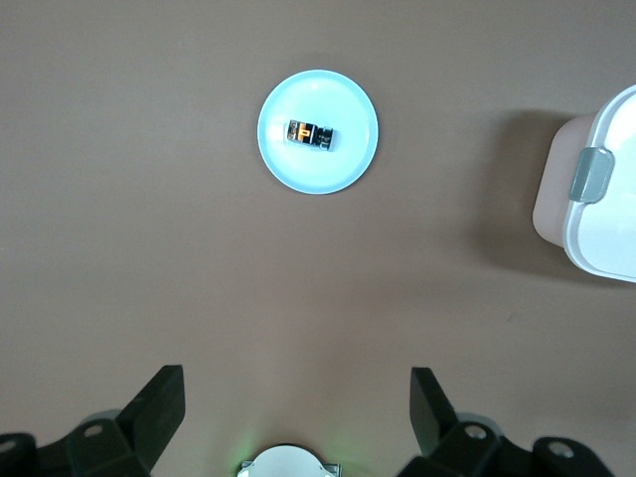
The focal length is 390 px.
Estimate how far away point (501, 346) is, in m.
0.67
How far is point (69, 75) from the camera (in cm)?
59.9
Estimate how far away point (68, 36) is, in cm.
58.8
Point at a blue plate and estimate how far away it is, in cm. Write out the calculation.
Pixel: (323, 98)
Endpoints: (318, 70), (318, 193)
Apparent size = 193 - 70 = 123 px
Physical size ≈ 18.4 cm
Depth = focal length · physical size / apparent size = 390 · 18.4 / 123 = 58.3 cm
